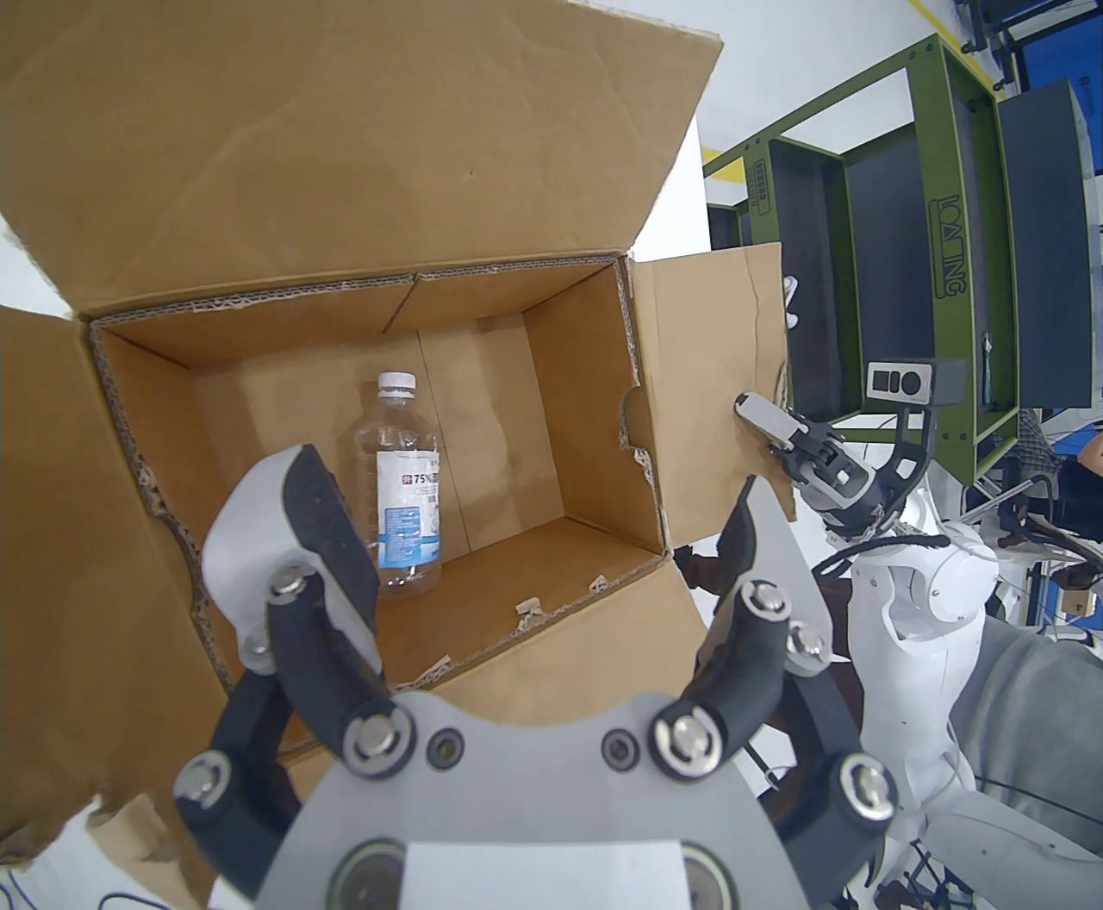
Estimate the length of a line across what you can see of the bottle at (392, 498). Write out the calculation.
True span ≈ 18.6 cm
Edges: (390, 371), (394, 598)
Span in the image = sqrt((394 - 390)^2 + (598 - 371)^2) = 227 px
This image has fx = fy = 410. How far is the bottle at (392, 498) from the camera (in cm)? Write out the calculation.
Distance = focal length * true span / span in the image = 410 * 18.6 / 227 = 33.6 cm
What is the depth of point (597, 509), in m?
0.400
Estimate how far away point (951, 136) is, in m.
0.567
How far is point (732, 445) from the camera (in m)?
0.343
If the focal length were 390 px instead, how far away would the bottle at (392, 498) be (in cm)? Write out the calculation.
Distance = focal length * true span / span in the image = 390 * 18.6 / 227 = 32.0 cm
